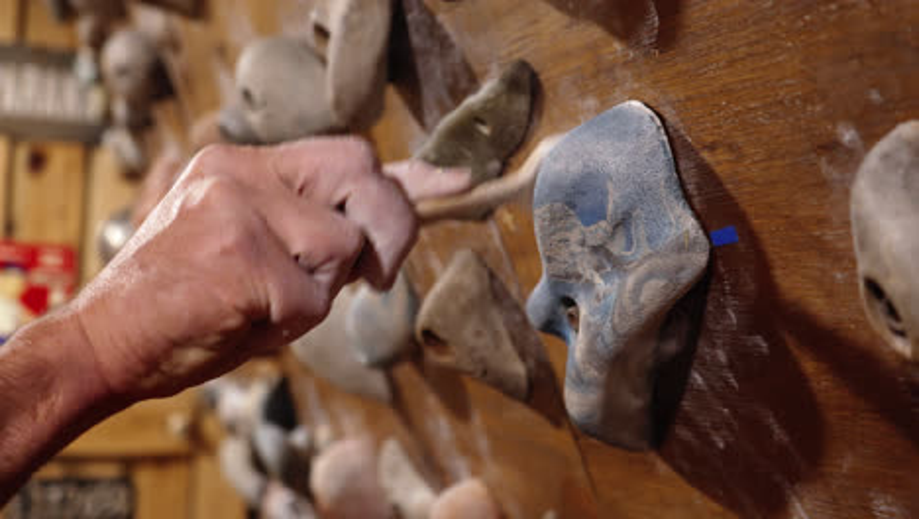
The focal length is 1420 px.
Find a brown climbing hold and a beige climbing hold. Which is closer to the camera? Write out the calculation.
Brown climbing hold: at (480, 329), depth ≈ 80.5 cm
Beige climbing hold: at (277, 93), depth ≈ 90.0 cm
Depths: 80.5 < 90.0
Closer: brown climbing hold
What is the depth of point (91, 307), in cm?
61.8
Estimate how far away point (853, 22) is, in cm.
59.0
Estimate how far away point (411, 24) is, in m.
0.800
